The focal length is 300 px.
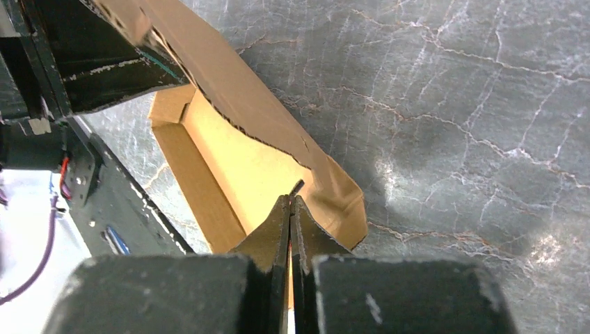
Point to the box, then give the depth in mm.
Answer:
(258, 160), 188 mm

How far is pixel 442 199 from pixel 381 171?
1.20 inches

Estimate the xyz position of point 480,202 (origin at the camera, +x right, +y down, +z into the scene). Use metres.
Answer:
(0.078, 0.015, 0.125)

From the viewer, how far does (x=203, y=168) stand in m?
0.221

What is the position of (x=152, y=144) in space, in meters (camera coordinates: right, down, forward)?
(-0.132, -0.022, 0.281)

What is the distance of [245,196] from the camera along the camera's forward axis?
0.198 meters

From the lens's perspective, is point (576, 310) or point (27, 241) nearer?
point (576, 310)

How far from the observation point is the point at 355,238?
147 mm

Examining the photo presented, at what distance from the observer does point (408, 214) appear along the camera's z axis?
0.142 metres

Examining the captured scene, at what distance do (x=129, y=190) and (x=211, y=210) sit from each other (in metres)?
0.152

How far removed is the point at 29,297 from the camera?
1.582 feet

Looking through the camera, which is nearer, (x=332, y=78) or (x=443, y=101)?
(x=443, y=101)

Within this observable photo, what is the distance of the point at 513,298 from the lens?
116 mm

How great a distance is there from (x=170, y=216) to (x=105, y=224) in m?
0.123

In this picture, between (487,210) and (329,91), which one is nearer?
(487,210)

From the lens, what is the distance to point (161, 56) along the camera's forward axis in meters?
0.192

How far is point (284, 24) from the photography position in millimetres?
191

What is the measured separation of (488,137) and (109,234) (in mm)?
348
